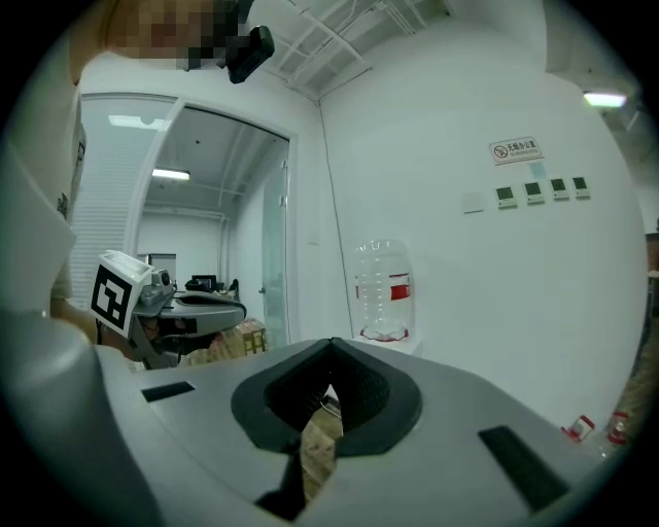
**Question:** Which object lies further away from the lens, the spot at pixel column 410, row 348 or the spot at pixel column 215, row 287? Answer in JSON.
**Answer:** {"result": "spot at pixel column 215, row 287"}

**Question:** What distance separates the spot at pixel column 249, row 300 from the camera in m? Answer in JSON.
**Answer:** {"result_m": 2.80}

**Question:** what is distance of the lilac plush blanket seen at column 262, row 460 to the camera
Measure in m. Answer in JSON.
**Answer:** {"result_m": null}

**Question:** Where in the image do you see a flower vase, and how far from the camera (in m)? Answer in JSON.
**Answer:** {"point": null, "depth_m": null}

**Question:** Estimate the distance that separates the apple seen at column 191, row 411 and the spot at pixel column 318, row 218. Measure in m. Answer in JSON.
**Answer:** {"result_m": null}

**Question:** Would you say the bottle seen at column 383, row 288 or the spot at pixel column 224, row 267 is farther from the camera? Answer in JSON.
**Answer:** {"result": "spot at pixel column 224, row 267"}

